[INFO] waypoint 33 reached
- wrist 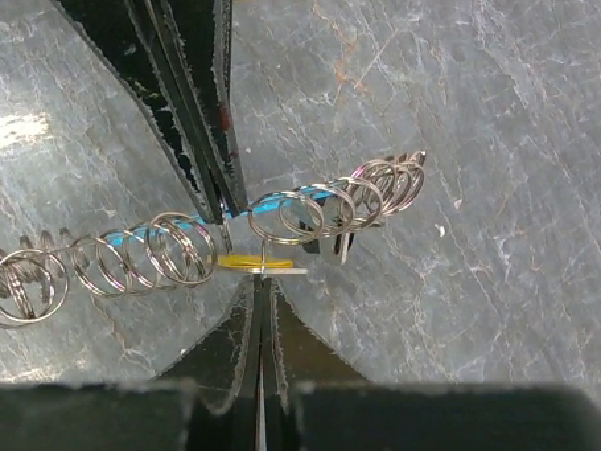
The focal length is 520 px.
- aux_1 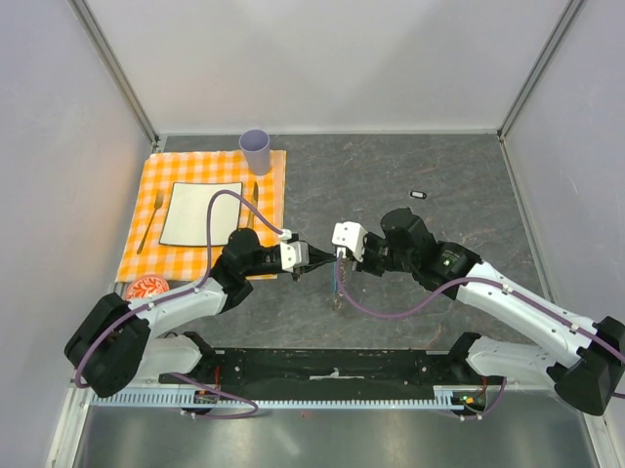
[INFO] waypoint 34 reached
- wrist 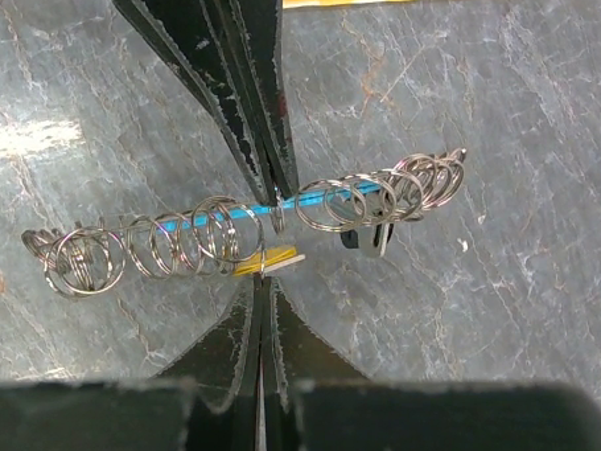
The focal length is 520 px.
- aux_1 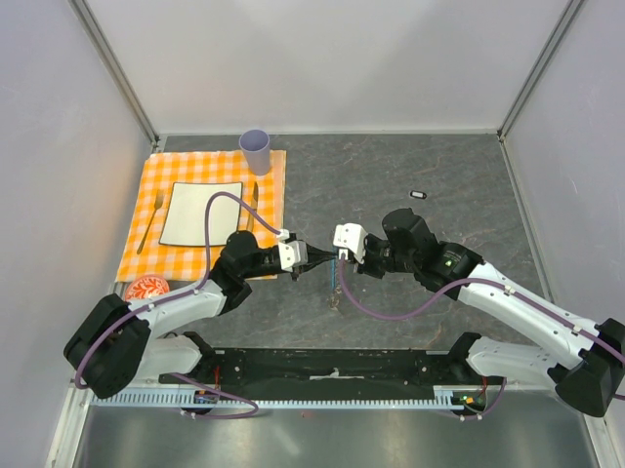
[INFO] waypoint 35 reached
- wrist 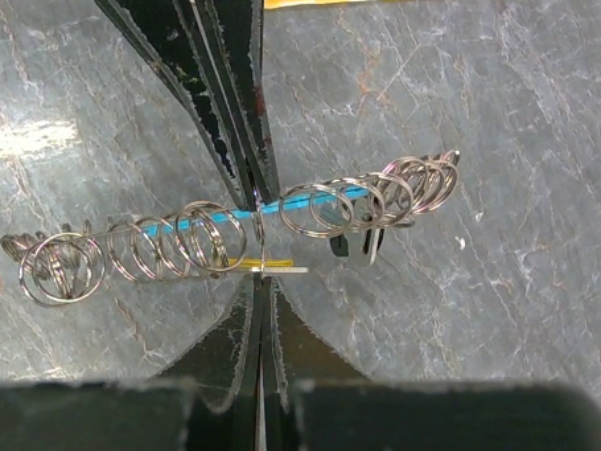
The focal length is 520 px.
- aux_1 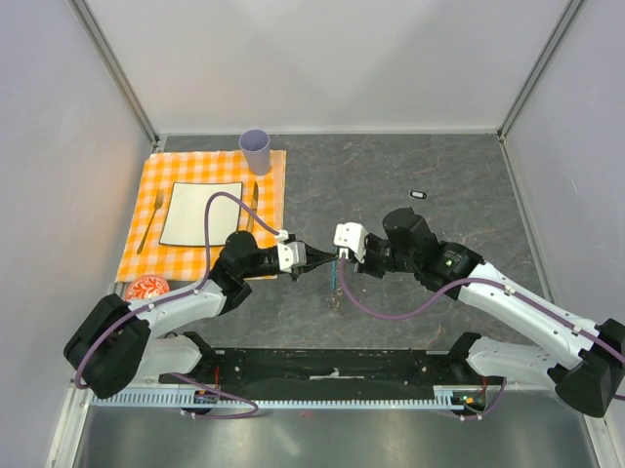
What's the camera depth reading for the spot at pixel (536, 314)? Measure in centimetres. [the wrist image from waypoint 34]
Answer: Roughly 40.3 cm
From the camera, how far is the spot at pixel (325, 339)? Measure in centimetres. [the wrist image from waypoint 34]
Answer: Roughly 34.8 cm
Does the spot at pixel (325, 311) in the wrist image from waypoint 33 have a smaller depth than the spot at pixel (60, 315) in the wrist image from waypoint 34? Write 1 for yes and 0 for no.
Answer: 0
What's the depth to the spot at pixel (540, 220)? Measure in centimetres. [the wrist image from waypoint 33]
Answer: Roughly 41.9 cm
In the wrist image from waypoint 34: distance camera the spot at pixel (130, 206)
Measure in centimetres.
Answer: Roughly 31.3 cm
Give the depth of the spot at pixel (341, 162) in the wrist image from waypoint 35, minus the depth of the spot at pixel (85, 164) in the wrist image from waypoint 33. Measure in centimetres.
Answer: 5.9 cm
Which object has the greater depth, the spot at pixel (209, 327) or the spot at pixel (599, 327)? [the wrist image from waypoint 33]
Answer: The spot at pixel (599, 327)
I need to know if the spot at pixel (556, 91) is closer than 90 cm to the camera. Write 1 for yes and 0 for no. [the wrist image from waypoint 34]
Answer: 1
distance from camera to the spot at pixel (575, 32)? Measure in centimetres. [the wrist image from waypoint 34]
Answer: Roughly 43.8 cm
